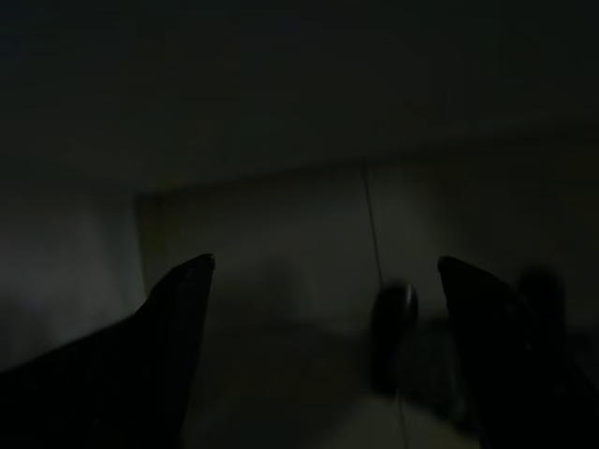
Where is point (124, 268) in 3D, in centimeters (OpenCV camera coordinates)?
(-28.0, 7.0, 59.7)

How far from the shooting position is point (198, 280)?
9.3cm

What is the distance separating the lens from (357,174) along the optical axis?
2.110 ft

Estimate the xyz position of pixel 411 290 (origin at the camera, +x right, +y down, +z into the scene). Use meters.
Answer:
(0.189, 0.110, 0.629)

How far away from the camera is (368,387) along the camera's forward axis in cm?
64.0

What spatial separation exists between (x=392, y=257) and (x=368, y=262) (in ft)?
0.138

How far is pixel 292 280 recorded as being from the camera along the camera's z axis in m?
0.652

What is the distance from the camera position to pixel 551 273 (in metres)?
0.613

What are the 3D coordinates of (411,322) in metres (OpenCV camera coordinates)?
(0.186, 0.162, 0.621)

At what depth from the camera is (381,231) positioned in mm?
640

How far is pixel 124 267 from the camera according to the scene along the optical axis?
23.51 inches

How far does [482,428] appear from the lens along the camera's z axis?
70 millimetres

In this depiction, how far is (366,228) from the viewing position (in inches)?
25.27
